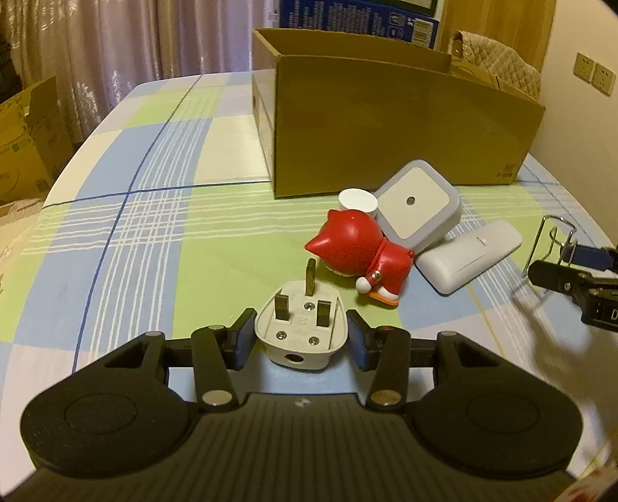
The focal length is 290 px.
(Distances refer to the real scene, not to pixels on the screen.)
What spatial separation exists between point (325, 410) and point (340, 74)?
0.204 meters

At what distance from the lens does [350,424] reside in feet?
0.171

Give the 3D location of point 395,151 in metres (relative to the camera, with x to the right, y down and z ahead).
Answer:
(0.086, -0.086, 0.244)

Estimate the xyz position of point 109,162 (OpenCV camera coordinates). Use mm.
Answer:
(-241, -104, 293)

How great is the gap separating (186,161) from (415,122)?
0.788 feet

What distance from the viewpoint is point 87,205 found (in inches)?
9.37

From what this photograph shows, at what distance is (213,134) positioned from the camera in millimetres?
340

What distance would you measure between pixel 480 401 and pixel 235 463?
5.5 cm

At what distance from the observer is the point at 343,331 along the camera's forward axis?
0.139 metres

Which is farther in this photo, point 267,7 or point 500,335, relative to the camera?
point 267,7

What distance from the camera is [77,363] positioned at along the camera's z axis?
0.133 metres

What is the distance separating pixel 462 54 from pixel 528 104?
1.605 ft

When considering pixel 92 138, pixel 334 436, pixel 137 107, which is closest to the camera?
pixel 334 436

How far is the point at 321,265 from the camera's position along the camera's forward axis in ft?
0.682

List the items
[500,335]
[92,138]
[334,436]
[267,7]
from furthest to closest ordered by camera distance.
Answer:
[267,7] > [92,138] > [500,335] > [334,436]

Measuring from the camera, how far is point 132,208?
0.785 ft

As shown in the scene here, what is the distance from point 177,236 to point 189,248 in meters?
0.019

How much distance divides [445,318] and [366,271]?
6.9 cm

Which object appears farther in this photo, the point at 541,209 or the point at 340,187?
the point at 541,209

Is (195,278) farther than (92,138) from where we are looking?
No

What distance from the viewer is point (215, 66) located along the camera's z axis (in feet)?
3.861

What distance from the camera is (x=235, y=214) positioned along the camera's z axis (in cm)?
24.1

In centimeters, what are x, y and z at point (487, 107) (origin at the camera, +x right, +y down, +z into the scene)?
(18.5, -13.7, 22.0)
